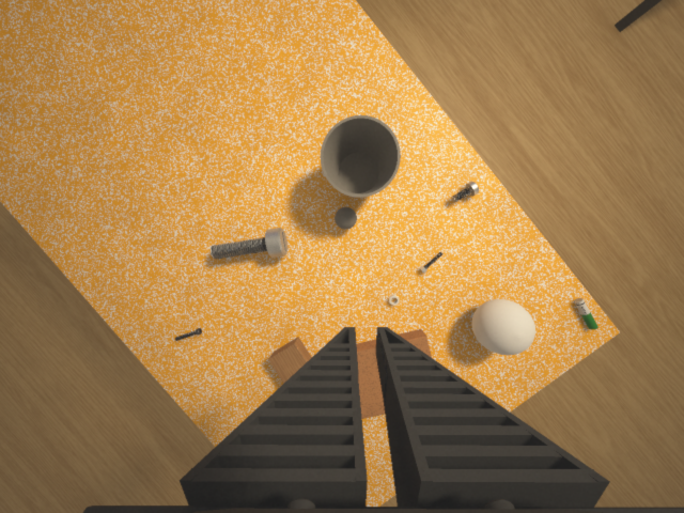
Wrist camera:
Pixel [423, 166] lies to the gripper's right.
The approach-axis offset between the TCP and pixel [423, 166] is 0.283 metres.
Viewed through the wrist-mounted camera, the bolt at [466, 191] is displaced vertically from the gripper's boresight by 0.026 metres up.
For the fingers to line up with the ball at [345, 218], the hand should shift 0.006 metres to the left.
For alignment with the bolt at [466, 191], the direction of travel is right.
